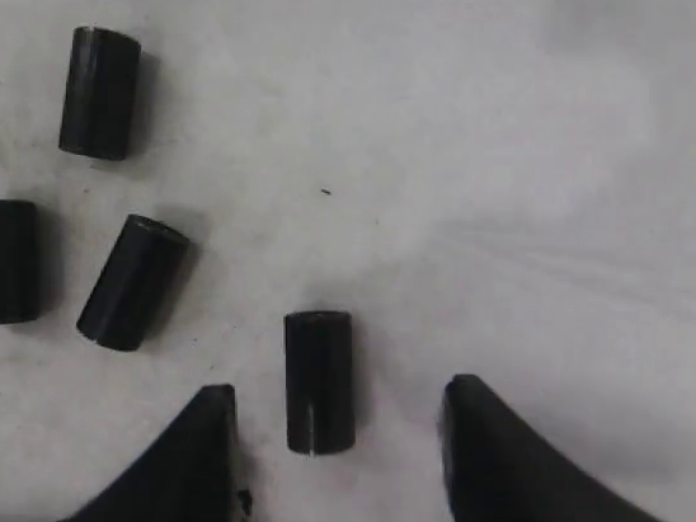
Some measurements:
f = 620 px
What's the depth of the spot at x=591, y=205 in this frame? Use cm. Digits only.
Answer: 16.1
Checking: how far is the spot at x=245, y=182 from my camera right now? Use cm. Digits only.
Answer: 17.3
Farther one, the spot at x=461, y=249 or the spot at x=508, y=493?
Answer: spot at x=461, y=249
